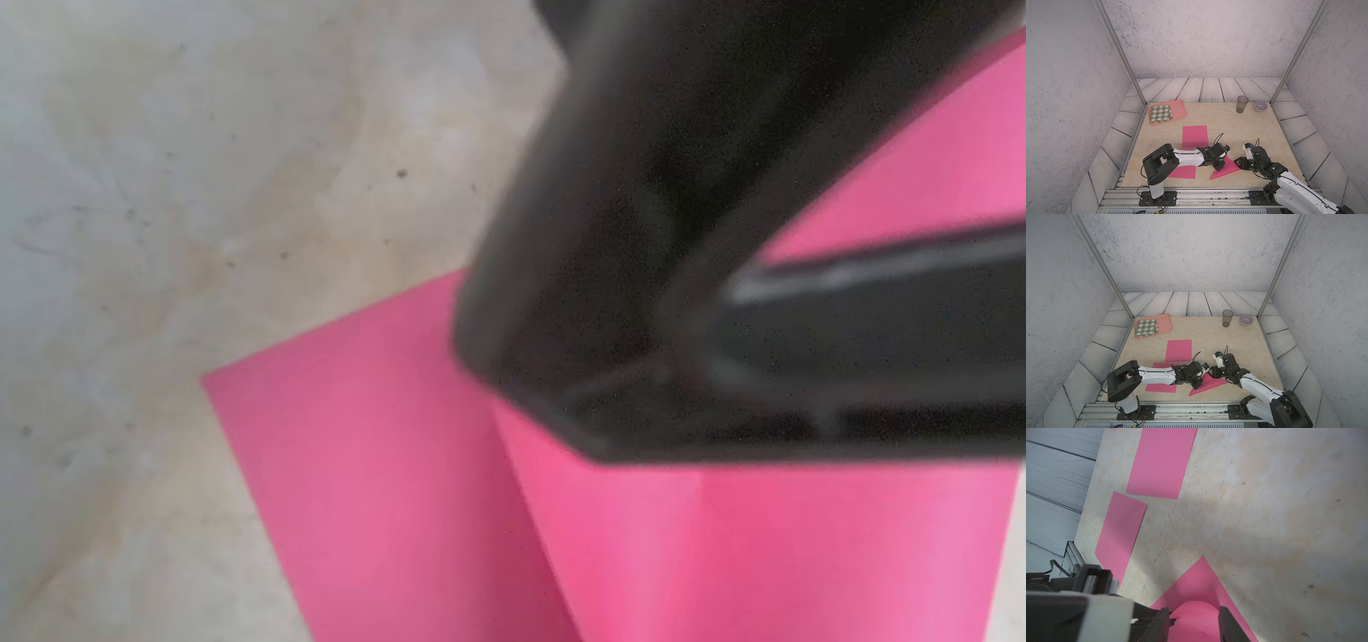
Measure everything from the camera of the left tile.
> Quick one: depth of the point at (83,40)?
108mm
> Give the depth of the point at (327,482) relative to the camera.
100mm
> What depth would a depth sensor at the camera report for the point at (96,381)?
101mm
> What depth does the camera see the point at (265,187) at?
107mm
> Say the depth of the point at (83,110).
107mm
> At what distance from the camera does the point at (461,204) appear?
109mm
